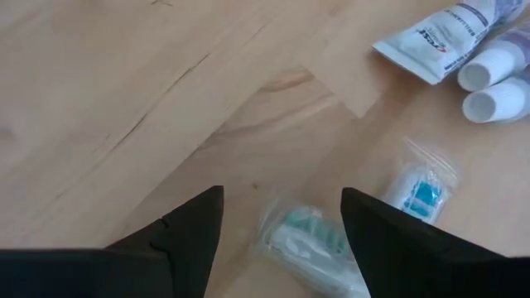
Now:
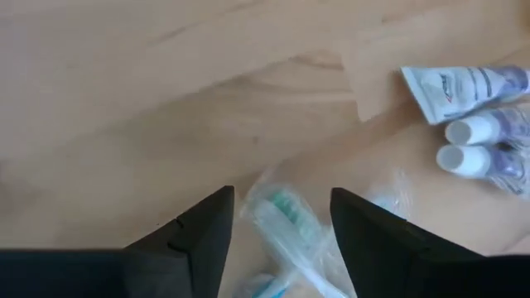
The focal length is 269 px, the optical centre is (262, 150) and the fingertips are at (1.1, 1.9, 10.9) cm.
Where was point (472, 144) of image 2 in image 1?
[497, 81]
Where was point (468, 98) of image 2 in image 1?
[463, 38]
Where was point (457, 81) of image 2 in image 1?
[440, 28]
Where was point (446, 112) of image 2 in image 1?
[446, 64]
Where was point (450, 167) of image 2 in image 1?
[486, 117]
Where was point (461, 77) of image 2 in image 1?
[443, 22]
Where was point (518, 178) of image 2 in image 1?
out of view
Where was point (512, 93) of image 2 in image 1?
[513, 8]
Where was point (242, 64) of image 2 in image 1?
[214, 117]
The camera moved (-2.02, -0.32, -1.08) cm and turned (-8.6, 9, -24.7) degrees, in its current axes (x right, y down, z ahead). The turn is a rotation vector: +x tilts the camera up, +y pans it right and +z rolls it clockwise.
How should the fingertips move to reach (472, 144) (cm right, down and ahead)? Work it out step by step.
In image 1: (497, 81)
Lens distortion: small
Corrected for the turn = (497, 81) rotated by (8.6, -9, 24.7) degrees = (450, 136)
Parallax in x = 450 - 472 = -22 px
Pixels from centre = 450 - 262 = 188 px
Depth = (focal length · move right - pixels from centre · move ahead) / parallax = (269 · (-2.02) - 188 · (-1.08)) / (-22) = (-543.38 - (-203.04)) / (-22) = -340.34 / (-22) = 15.5 cm
Right of the camera ≈ 12.3 cm
Down from the camera ≈ -0.4 cm
Offset = (right, down, depth) - fingertips = (12.3, -0.4, 15.5) - (1.1, 1.9, 10.9) = (11.2, -2.3, 4.6) cm
Would the fingertips close on that exact spot? no
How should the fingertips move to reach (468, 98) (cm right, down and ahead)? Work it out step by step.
In image 1: (463, 38)
Lens distortion: small
Corrected for the turn = (463, 38) rotated by (8.6, -9, 24.7) degrees = (446, 87)
Parallax in x = 446 - 468 = -22 px
Pixels from centre = 446 - 262 = 184 px
Depth = (focal length · move right - pixels from centre · move ahead) / parallax = (269 · (-2.02) - 184 · (-1.08)) / (-22) = (-543.38 - (-198.72)) / (-22) = -344.66 / (-22) = 15.7 cm
Right of the camera ≈ 12.2 cm
Down from the camera ≈ -3.1 cm
Offset = (right, down, depth) - fingertips = (12.2, -3.1, 15.7) - (1.1, 1.9, 10.9) = (11.1, -5.0, 4.8) cm
Would the fingertips close on that exact spot? no
